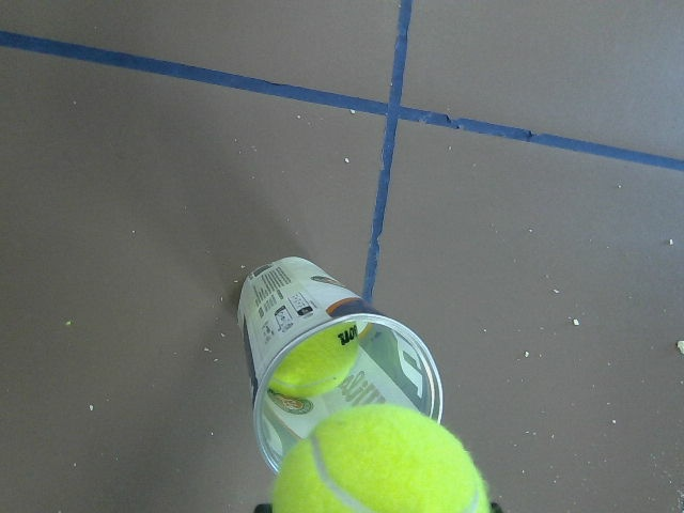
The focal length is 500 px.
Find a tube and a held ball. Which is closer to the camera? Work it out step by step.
Tube: pixel (280, 312), depth ~ 23.3 cm
Held ball: pixel (374, 463), depth ~ 14.7 cm
Depths: 14.7 < 23.3
Closer to the camera: held ball
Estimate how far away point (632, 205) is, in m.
0.459
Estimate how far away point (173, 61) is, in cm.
35.4
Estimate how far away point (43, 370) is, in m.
0.361
